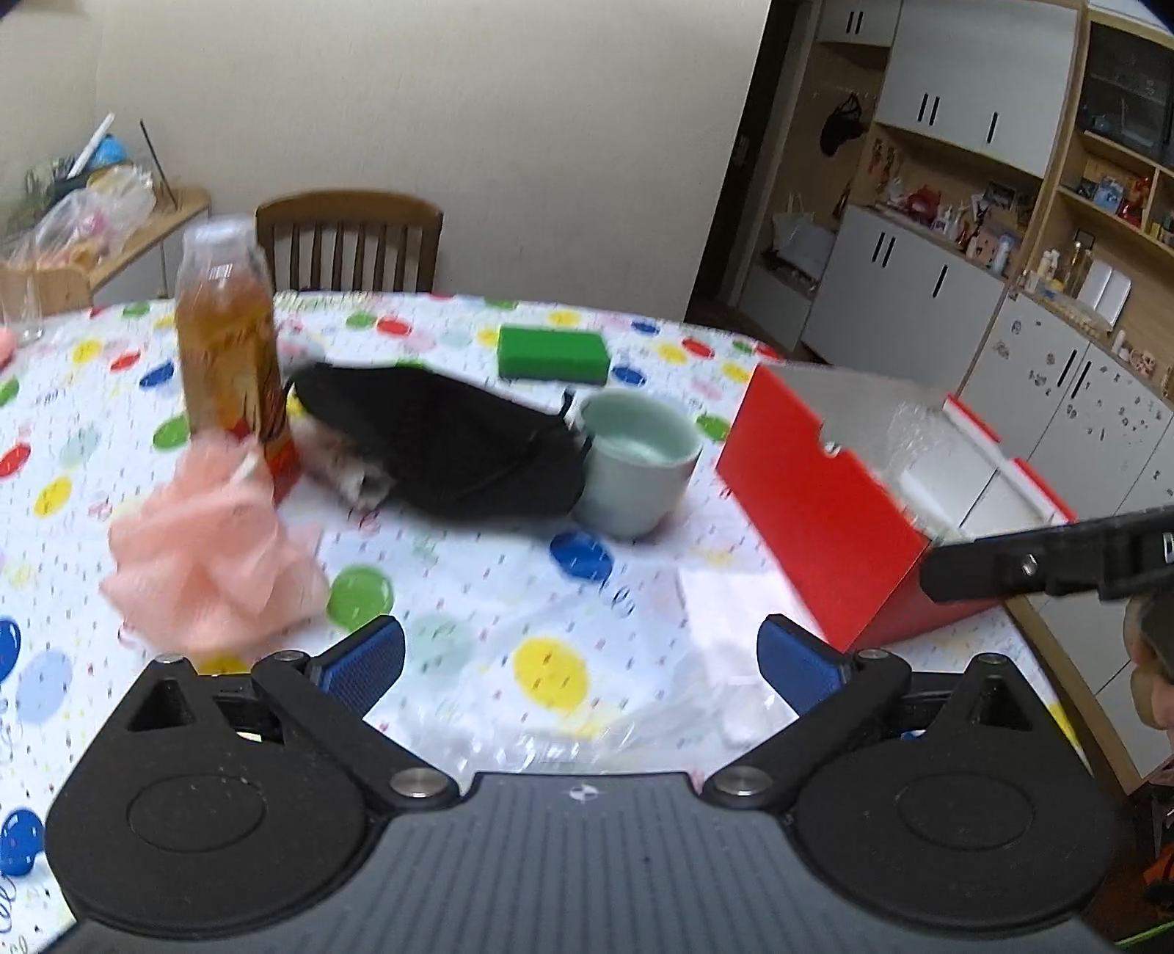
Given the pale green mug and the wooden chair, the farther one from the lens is the wooden chair.
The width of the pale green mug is 7 cm.
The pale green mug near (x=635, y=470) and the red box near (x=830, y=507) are 13 cm apart.
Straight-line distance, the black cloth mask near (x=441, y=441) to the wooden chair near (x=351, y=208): 96 cm.
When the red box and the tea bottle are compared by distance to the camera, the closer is the tea bottle.
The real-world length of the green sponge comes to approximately 11 cm.
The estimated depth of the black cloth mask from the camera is 34 cm.
